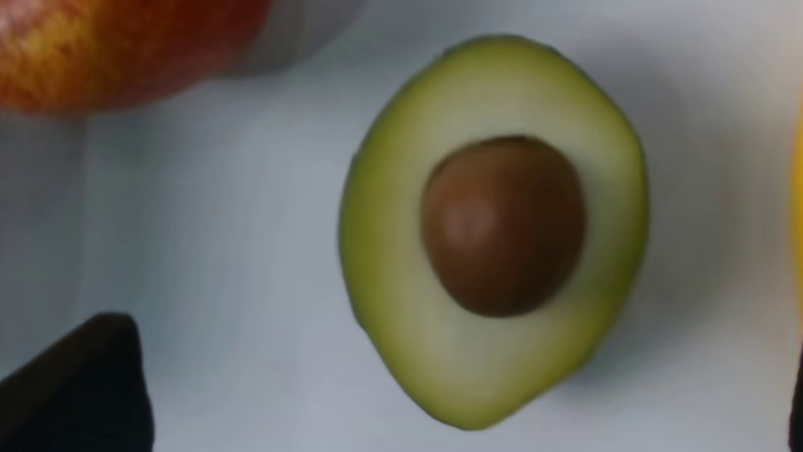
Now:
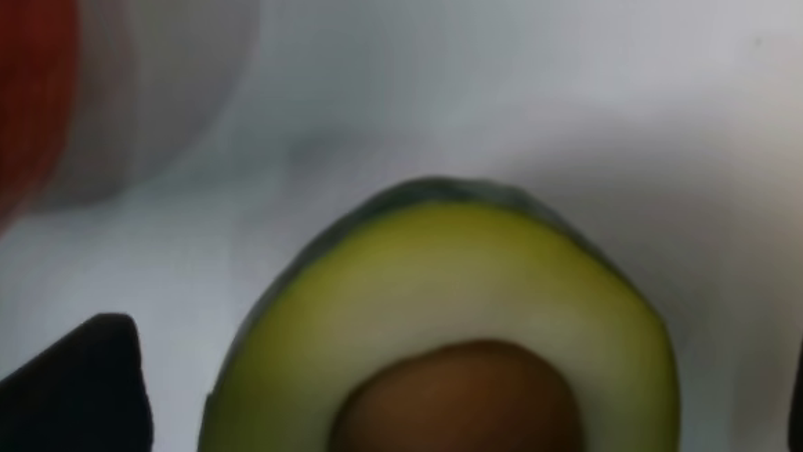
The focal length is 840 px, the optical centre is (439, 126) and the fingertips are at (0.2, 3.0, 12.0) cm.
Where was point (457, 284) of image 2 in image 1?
[506, 95]
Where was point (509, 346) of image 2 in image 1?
[538, 140]
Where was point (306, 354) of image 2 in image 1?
[413, 134]
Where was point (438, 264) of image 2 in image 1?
[495, 80]
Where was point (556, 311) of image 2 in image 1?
[568, 119]
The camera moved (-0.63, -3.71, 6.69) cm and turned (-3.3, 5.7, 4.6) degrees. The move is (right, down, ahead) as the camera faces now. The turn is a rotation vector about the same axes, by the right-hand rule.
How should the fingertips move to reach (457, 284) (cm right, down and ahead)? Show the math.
In image 1: (506, 95)
Lens distortion: small
Corrected for the turn = (506, 95) rotated by (3.3, -5.7, -4.6) degrees = (418, 45)
Parallax in y = 45 - 284 = -239 px
Pixels from centre = 45 - 126 = -81 px
Depth = (focal length * move down - pixels from centre * move ahead) / parallax = (840 * (-3.71) - (-81) * 6.69) / (-239) = (-3116.4 - (-541.89)) / (-239) = -2574.51 / (-239) = 10.8 cm
Right of the camera = (x - centre x) * depth / focal length = (457 - 439) * 10.8 / 840 = 0.2 cm
Down from the camera = (y - centre y) * depth / focal length = (284 - 126) * 10.8 / 840 = 2.0 cm
From the fingertips = (right, down, depth) - fingertips = (0.2, 2.0, 10.8) - (0.2, 3.0, 12.0) = (0.0, -1.0, -1.2) cm
Would the fingertips close on that exact spot? maybe
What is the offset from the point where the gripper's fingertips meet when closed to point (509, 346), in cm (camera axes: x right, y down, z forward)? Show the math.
In image 1: (538, 140)
Lens distortion: small
Corrected for the turn = (538, 140) rotated by (3.3, -5.7, -4.6) degrees = (453, 87)
Parallax in y = 87 - 346 = -259 px
Pixels from centre = 87 - 126 = -39 px
Depth = (focal length * move down - pixels from centre * move ahead) / parallax = (840 * (-3.71) - (-39) * 6.69) / (-259) = (-3116.4 - (-260.91)) / (-259) = -2855.49 / (-259) = 11.0 cm
Right of the camera = (x - centre x) * depth / focal length = (509 - 439) * 11.0 / 840 = 0.9 cm
Down from the camera = (y - centre y) * depth / focal length = (346 - 126) * 11.0 / 840 = 2.9 cm
From the fingertips = (right, down, depth) - fingertips = (0.9, 2.9, 11.0) - (0.2, 3.0, 12.0) = (0.7, -0.1, -1.0) cm
Would the fingertips close on that exact spot? yes
